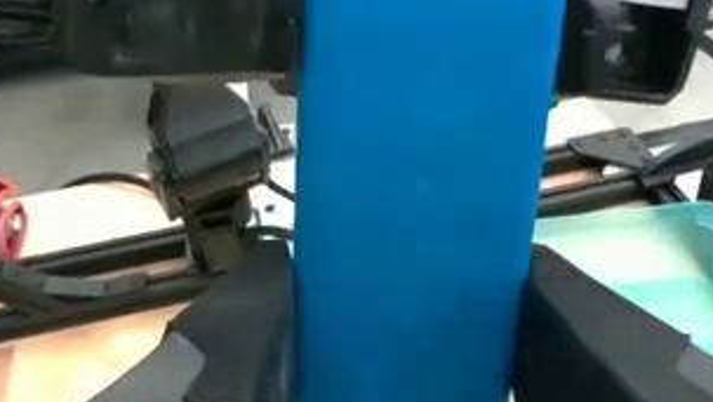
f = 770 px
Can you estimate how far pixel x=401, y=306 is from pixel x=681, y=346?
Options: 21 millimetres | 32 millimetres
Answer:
32 millimetres
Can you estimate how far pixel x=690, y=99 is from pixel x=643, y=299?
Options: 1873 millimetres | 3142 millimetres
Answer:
1873 millimetres
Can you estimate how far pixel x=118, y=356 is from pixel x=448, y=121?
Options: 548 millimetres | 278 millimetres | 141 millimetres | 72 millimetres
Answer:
548 millimetres
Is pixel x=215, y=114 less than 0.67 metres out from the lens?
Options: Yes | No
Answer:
Yes
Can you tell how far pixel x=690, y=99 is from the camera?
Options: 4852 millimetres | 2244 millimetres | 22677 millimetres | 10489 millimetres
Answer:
2244 millimetres
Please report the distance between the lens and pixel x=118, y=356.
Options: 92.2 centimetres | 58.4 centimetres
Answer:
58.4 centimetres
